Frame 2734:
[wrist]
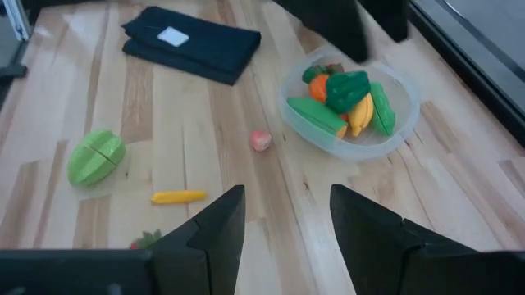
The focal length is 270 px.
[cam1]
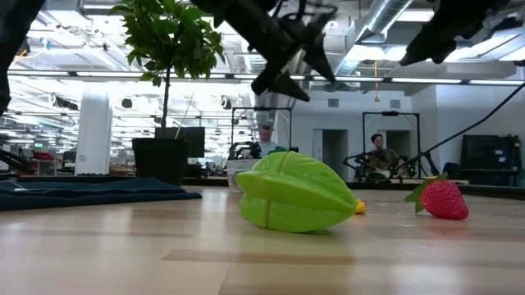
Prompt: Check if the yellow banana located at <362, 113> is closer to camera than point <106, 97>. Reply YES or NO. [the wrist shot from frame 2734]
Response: YES.

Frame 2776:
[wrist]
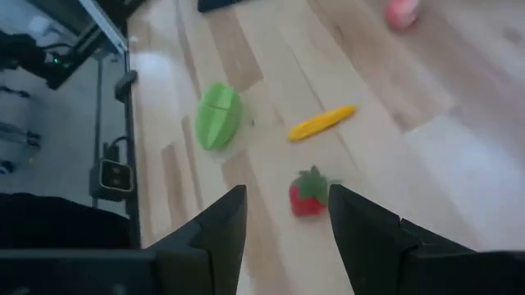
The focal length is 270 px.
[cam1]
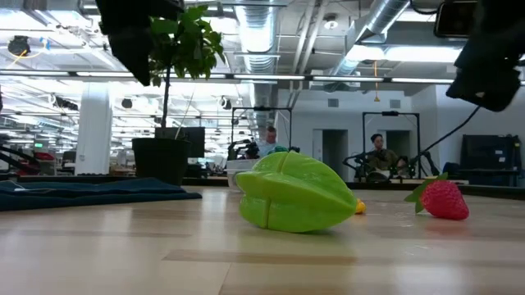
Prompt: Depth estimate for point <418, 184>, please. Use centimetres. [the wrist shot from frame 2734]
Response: 33.3 centimeters.

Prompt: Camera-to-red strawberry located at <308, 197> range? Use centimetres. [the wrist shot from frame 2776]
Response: 21.2 centimeters.

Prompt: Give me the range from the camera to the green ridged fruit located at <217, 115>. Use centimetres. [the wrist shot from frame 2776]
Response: 29.2 centimeters.

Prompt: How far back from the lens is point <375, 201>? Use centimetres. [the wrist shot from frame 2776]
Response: 21.1 centimeters.

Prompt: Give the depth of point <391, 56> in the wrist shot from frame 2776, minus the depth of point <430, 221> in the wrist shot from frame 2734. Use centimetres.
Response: -6.3 centimeters.

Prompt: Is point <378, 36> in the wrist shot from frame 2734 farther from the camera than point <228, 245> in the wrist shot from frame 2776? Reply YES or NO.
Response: YES.

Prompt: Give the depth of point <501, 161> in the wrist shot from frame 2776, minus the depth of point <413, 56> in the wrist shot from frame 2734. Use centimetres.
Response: -28.1 centimeters.

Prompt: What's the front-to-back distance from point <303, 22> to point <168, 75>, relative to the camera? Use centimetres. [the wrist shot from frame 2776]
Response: 11.4 centimeters.

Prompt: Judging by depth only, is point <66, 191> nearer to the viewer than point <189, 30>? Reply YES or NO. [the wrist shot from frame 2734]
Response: YES.

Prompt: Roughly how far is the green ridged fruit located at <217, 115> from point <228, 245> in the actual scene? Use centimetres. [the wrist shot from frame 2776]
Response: 23.2 centimeters.

